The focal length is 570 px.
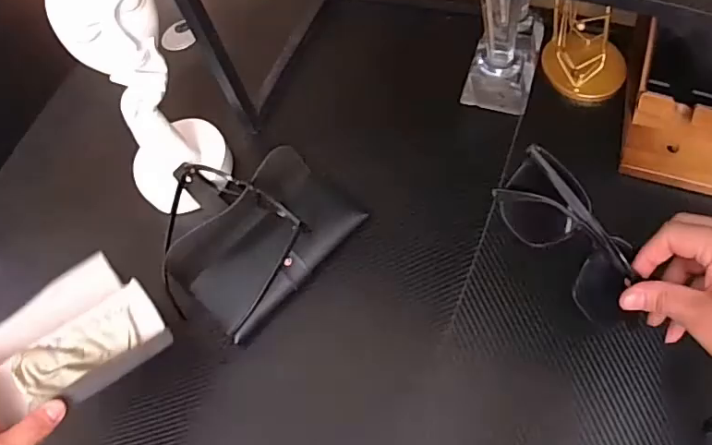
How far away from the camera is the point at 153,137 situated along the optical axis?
1.643 ft

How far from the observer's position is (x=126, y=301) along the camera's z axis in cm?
44.1

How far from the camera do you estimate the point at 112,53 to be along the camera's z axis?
0.42 metres

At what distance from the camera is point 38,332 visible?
40.8cm

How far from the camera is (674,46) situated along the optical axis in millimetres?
624

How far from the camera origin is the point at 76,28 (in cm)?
38.7

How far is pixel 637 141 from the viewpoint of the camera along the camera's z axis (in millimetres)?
505

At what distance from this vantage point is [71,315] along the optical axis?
42.2 centimetres

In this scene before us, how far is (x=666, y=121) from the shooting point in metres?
0.49
